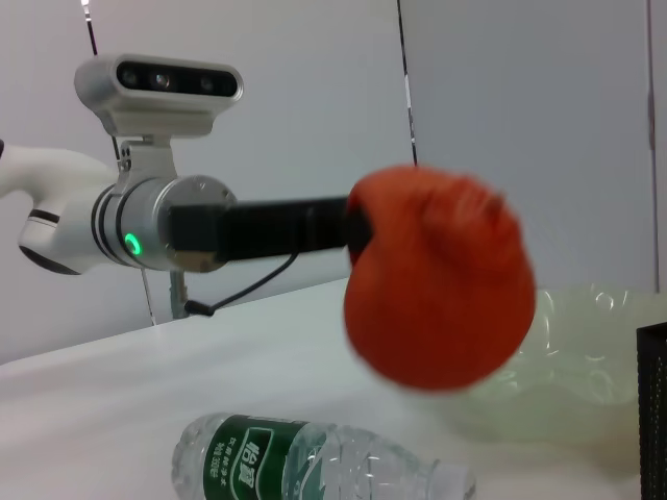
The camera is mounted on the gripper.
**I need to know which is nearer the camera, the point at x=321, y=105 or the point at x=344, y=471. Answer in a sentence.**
Measured from the camera, the closer of the point at x=321, y=105 and the point at x=344, y=471 is the point at x=344, y=471.

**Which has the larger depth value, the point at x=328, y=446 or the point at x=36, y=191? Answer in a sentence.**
Seen from the camera, of the point at x=328, y=446 and the point at x=36, y=191 the further one is the point at x=36, y=191.

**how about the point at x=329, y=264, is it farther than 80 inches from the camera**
No

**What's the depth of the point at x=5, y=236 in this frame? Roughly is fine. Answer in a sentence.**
The camera is separated from the point at x=5, y=236 by 30 inches.

